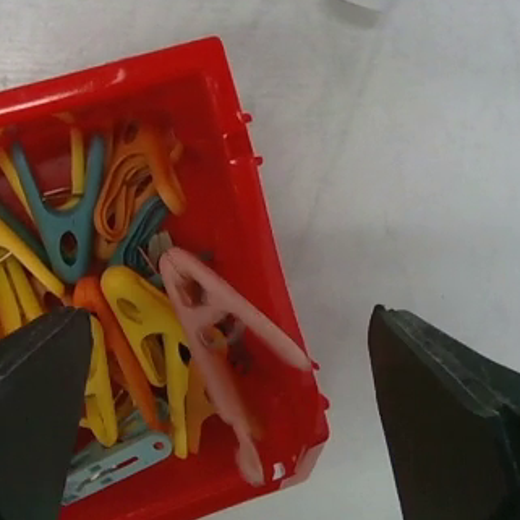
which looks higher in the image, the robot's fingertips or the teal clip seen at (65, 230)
the teal clip seen at (65, 230)
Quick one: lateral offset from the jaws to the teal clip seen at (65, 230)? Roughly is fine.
6 cm left
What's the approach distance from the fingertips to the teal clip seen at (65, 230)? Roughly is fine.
approximately 7 cm
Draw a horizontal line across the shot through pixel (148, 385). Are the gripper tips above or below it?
above
